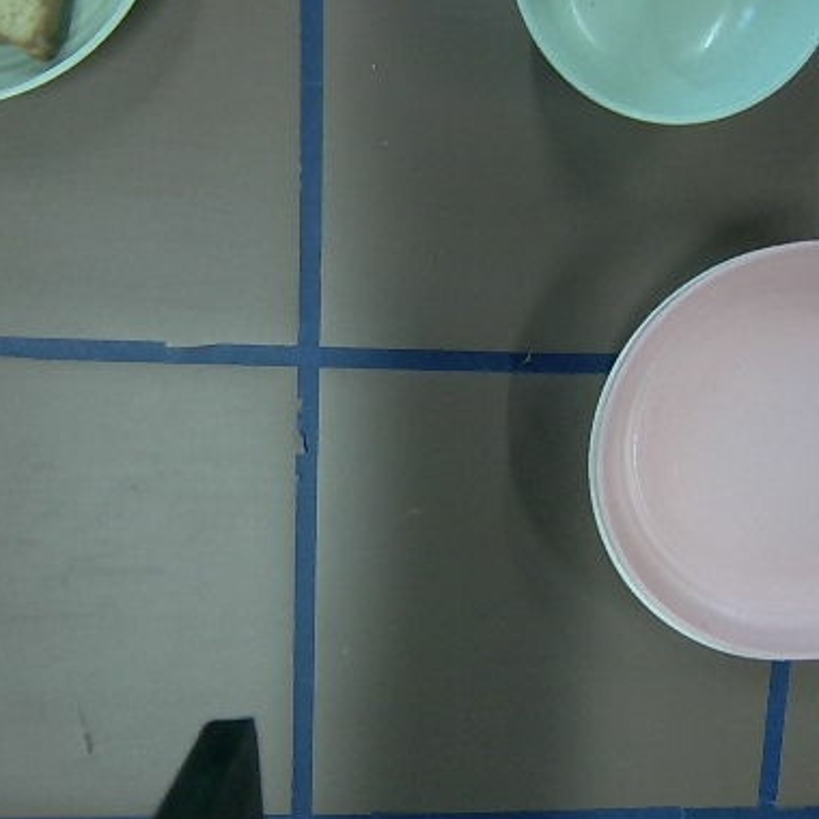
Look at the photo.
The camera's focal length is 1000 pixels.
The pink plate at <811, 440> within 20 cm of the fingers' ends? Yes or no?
No
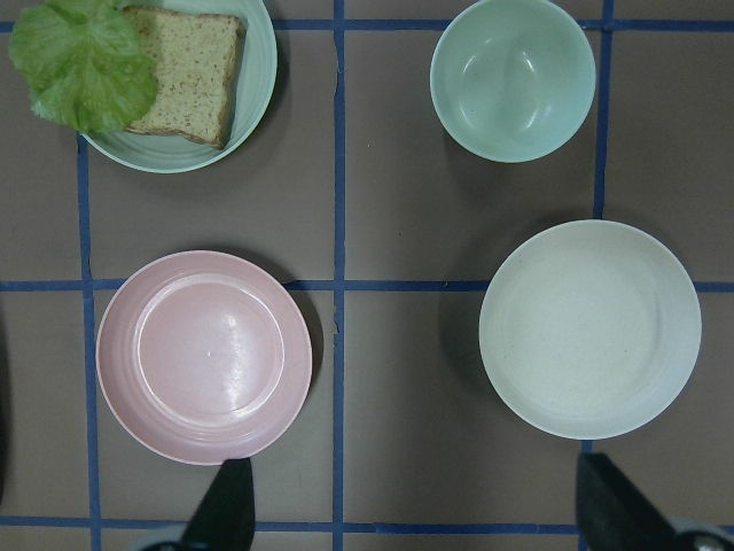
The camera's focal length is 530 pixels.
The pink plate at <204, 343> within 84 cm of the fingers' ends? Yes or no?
Yes
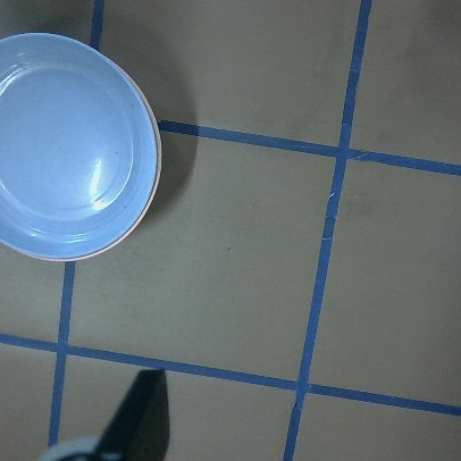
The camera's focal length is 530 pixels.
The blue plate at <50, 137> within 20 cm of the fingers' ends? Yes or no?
No
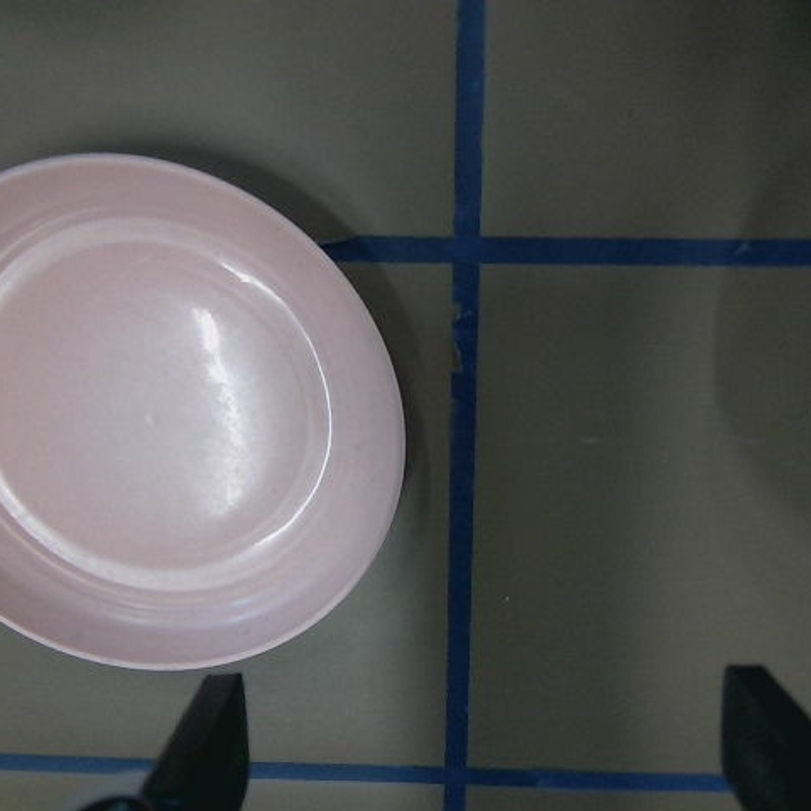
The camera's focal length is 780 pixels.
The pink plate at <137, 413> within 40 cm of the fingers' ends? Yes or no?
Yes
